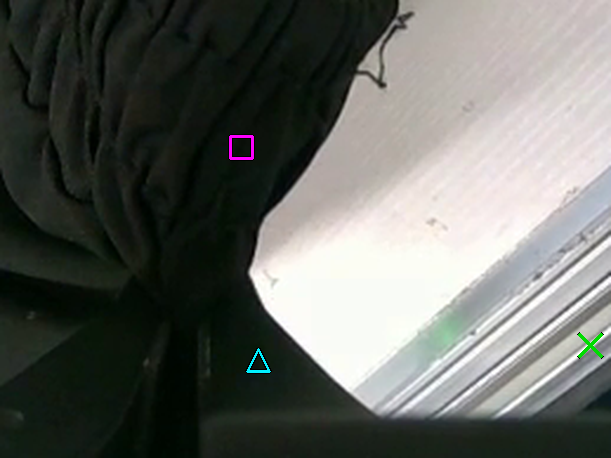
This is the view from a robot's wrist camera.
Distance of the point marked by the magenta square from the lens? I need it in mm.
128 mm, roughly.
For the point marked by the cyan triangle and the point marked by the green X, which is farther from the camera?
The point marked by the green X is deeper.
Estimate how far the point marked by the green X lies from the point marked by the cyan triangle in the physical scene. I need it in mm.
It's about 251 mm.
